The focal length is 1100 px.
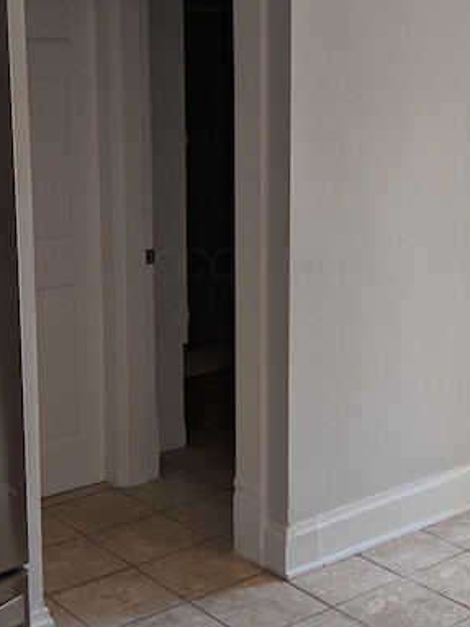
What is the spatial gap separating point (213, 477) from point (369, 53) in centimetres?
185

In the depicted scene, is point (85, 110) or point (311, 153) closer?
point (311, 153)

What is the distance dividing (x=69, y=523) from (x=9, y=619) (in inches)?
80.0

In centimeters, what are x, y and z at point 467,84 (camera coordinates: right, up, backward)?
(80, 79, -376)

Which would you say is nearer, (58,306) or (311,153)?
(311,153)

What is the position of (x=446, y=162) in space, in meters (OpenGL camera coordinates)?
(0.72, 0.52, -3.75)

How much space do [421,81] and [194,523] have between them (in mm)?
1743

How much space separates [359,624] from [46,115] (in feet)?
6.73

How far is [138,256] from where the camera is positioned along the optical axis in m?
4.19

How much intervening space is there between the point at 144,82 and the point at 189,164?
1576mm

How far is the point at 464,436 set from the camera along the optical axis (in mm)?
4047

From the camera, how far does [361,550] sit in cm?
376

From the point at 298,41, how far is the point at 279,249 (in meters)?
0.63

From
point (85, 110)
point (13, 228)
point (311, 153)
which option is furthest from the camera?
point (85, 110)

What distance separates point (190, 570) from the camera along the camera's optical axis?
363cm

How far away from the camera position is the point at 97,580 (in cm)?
358

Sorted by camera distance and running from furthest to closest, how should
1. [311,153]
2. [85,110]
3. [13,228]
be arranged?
[85,110] > [311,153] > [13,228]

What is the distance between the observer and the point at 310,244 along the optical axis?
3427mm

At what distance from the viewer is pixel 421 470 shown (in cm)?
392

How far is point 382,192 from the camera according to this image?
3.58m

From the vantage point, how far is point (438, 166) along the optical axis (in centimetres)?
373

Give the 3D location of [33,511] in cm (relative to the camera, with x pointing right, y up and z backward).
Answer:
(-54, -53, -297)

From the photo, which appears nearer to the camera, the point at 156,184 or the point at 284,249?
the point at 284,249
